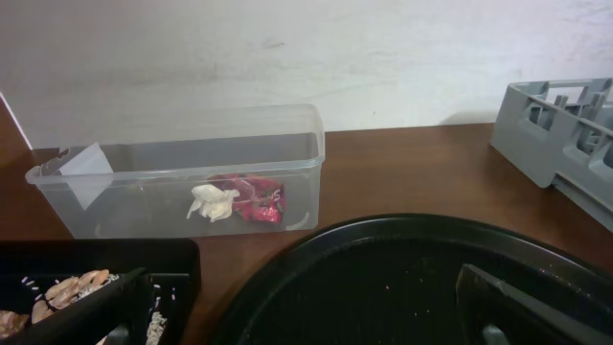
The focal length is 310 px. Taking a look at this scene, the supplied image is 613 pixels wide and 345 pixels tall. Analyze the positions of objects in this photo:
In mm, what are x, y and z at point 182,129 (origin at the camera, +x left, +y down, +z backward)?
(201, -70, -500)

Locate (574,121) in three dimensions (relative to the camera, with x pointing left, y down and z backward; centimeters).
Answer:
(-31.7, -6.2, -36.5)

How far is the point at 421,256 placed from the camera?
32.1 centimetres

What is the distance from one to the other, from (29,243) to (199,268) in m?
0.178

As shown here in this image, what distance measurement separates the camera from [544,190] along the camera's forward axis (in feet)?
1.362

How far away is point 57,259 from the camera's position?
0.316 metres

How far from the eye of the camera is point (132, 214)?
0.339 metres

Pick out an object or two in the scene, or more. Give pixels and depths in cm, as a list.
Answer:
- tub [172,172]: 30.8 cm

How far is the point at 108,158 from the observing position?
1.464 ft

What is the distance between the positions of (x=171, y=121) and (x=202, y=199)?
0.340 metres

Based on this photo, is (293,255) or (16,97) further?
(16,97)

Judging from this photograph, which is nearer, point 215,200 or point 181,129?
point 215,200

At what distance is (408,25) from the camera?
1.742ft

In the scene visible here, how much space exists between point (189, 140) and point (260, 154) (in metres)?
0.116

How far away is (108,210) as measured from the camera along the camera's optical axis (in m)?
0.334

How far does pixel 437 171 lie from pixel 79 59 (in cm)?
63.5

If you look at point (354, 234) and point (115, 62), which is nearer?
point (354, 234)

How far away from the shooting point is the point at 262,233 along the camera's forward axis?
36.7 cm
